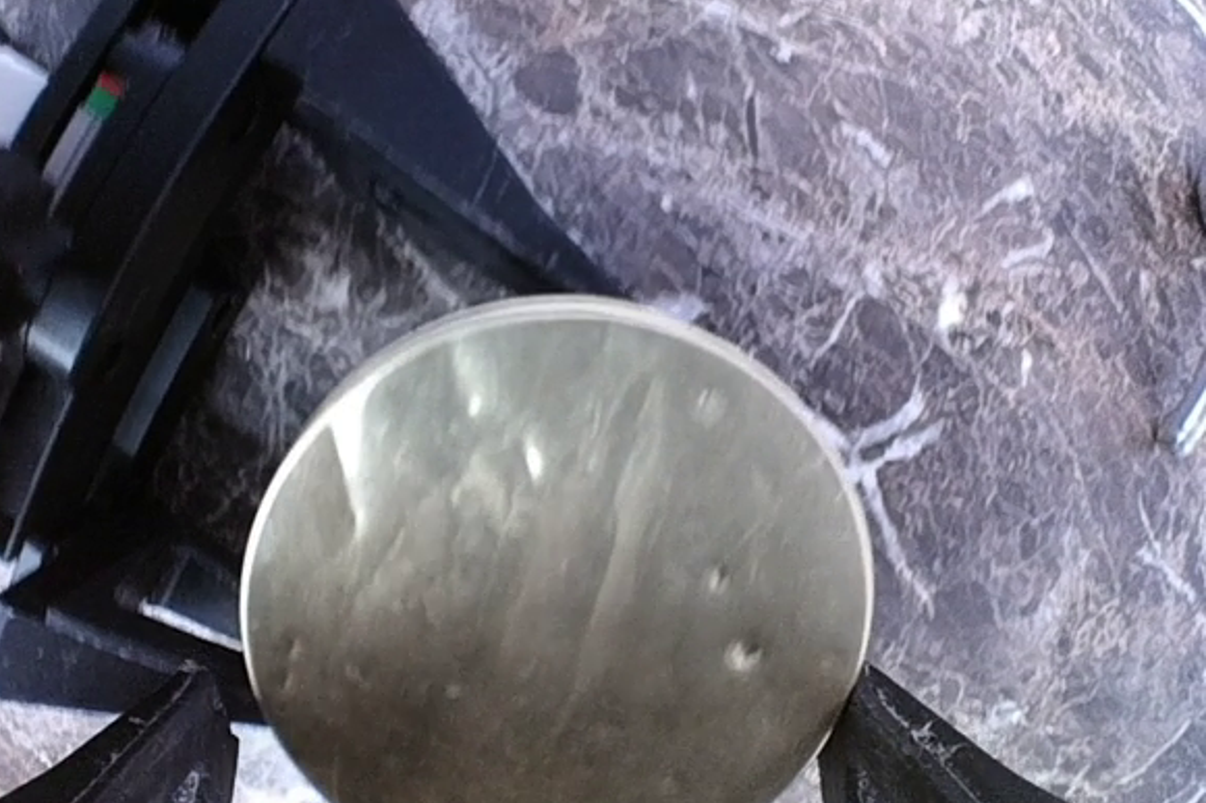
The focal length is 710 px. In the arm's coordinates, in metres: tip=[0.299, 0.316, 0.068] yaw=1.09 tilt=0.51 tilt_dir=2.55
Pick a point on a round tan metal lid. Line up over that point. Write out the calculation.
Round tan metal lid: pixel (557, 586)
Where the gripper would land: (524, 714)
Gap right in the image ≈ 0.003 m
Gap up in the image ≈ 0.023 m
Image right, in the arm's axes = (cos(yaw), sin(yaw)) = (cos(1.09), sin(1.09)) = (0.462, 0.887)
Image up, in the arm's axes = (-sin(yaw), cos(yaw)) = (-0.887, 0.462)
Move = gap right * image right + gap up * image up = 0.003 * (0.462, 0.887) + 0.023 * (-0.887, 0.462) = (-0.019, 0.013) m
Target = tip + move = (0.299, 0.316) + (-0.019, 0.013) = (0.280, 0.329) m
Length of the move = sqrt((-0.019)^2 + 0.013^2) = 0.023 m
Lined up already (within 0.02 m)? 0.023 >= 0.02, so no
